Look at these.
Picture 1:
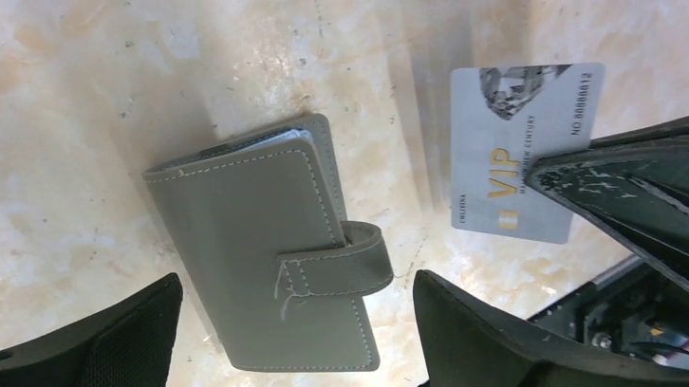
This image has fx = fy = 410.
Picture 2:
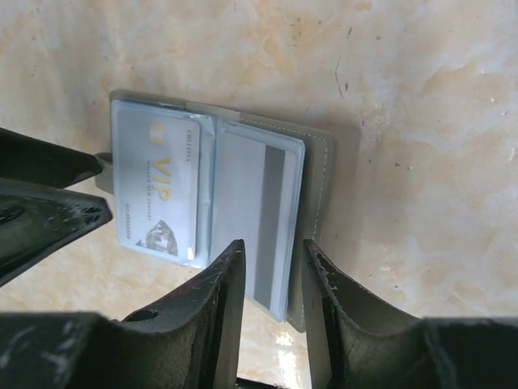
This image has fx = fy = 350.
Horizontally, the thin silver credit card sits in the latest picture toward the left.
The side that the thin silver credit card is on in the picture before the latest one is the right.
